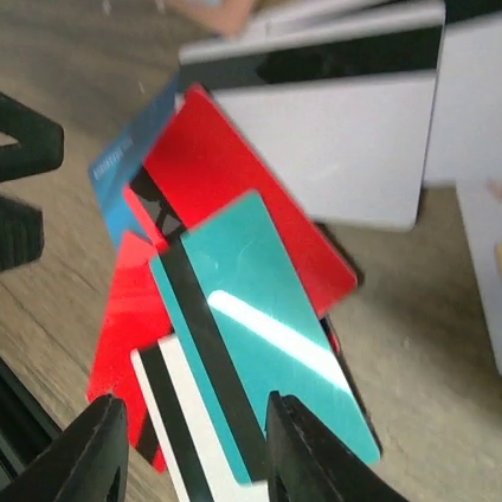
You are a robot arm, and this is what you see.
### Should the TCP slide left or right to align with the red VIP card @ (136, 320)? Tell me briefly.
That's left.

### How much reach is still needed along the approach axis to get level with the red VIP card @ (136, 320)? Answer in centimeters. Roughly is fine. Tell me briefly.
9 centimeters or so.

### Gripper-frame vertical error to the overhanging white card @ (330, 101)? Answer in centimeters. Roughly is fine. Tell me briefly.
6 centimeters up in the tool frame.

### The gripper needs to line up with the overhanging white card @ (330, 101); what side-to-side move does that take? Answer in centimeters. Roughly is fine. Tell me briefly.
4 centimeters right, more or less.

### depth of the overhanging white card @ (330, 101)
Answer in centimeters. Roughly is fine. Tell me briefly.
Roughly 13 centimeters from the viewpoint.

